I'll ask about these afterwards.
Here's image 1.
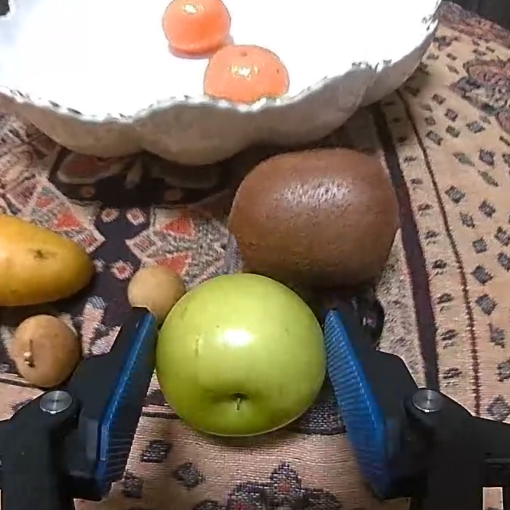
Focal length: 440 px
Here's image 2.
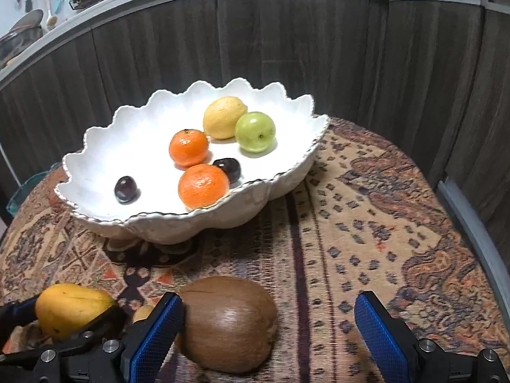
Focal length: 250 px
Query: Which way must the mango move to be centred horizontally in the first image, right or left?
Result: right
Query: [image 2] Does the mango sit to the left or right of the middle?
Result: left
